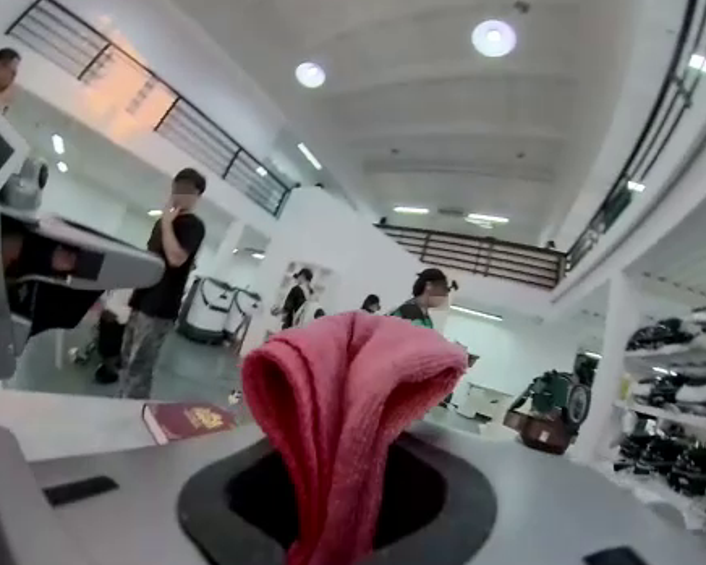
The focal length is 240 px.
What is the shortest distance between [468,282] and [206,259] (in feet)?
16.810

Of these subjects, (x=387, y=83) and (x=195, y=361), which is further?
(x=387, y=83)

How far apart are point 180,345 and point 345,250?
9.527ft

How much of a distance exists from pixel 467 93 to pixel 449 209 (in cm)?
332.2

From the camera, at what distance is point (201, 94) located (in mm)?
3131

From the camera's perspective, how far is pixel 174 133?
9.862 feet

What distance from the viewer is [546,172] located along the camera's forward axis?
4395 mm

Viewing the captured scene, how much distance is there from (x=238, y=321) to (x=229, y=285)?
27.70 inches

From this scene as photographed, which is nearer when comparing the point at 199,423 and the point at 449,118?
the point at 199,423

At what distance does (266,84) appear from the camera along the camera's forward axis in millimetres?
3881

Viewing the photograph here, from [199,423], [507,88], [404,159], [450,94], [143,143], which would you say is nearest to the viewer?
[199,423]

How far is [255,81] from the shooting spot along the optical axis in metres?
3.799

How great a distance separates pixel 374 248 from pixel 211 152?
3275 millimetres

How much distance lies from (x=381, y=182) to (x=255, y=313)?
5146 mm

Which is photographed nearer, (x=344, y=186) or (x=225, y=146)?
(x=225, y=146)

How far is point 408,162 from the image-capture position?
5.863 metres

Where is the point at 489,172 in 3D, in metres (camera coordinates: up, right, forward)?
(2.606, 3.217, 5.099)

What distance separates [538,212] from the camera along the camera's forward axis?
537.9cm

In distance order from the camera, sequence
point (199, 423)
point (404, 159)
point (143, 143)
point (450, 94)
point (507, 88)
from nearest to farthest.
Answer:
point (199, 423), point (143, 143), point (507, 88), point (450, 94), point (404, 159)

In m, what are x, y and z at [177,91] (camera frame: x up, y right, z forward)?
(3.075, -2.747, 2.784)

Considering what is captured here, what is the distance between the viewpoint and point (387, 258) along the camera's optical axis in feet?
12.259

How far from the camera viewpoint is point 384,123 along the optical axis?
5.055 metres

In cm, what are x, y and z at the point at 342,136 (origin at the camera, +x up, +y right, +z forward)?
(371.7, -25.0, 573.2)
